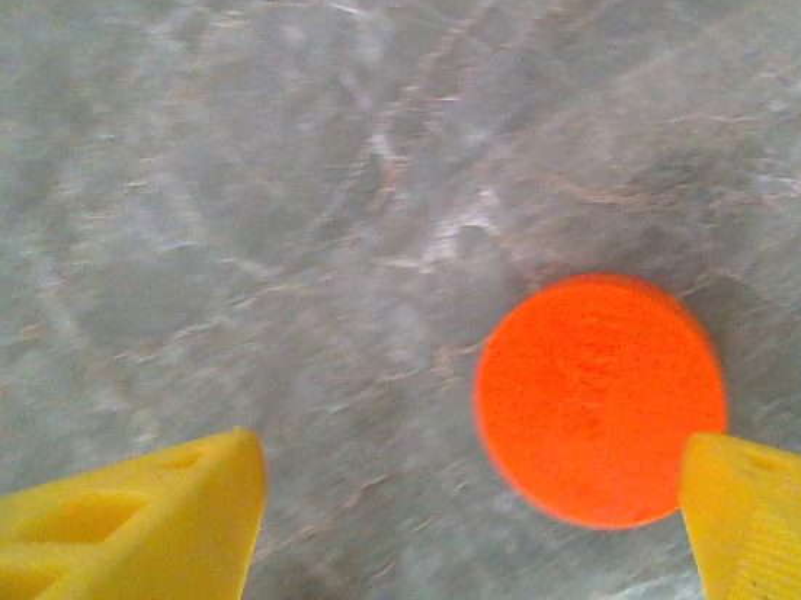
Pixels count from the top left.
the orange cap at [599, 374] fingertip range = 34 mm
